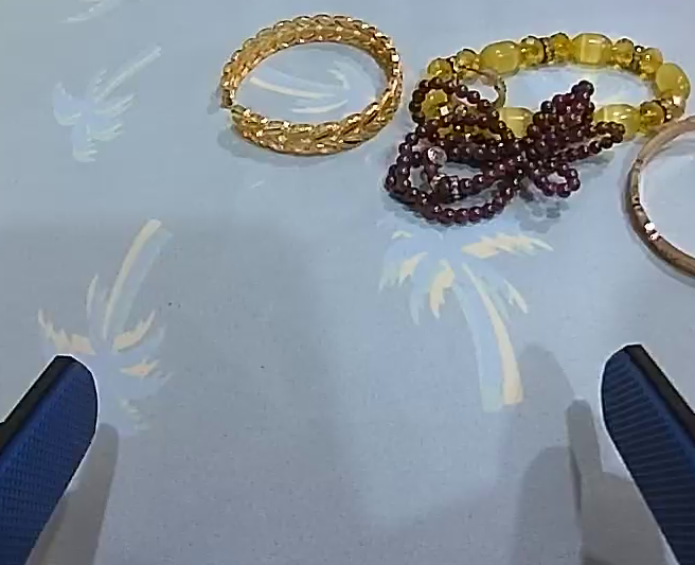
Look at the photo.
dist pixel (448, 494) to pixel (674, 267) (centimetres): 8
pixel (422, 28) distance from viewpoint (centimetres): 21
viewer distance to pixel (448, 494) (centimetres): 12
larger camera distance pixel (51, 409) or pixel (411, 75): pixel (411, 75)
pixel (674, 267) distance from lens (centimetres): 15
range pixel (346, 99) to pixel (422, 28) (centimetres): 4
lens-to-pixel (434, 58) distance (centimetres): 19
